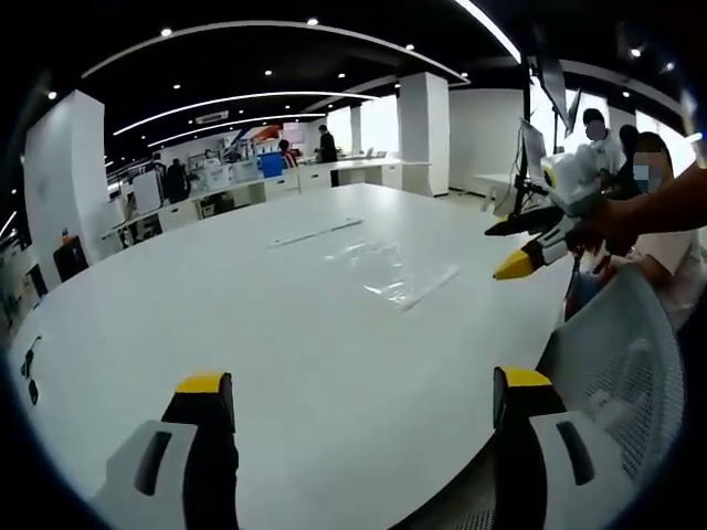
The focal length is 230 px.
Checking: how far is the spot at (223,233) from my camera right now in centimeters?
70.1
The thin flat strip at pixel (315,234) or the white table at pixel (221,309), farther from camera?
thin flat strip
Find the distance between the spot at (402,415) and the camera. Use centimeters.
19.1
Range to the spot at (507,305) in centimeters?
32.3
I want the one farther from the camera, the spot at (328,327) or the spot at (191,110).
spot at (191,110)
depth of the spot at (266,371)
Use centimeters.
24.1
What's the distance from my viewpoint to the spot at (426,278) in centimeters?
41.0
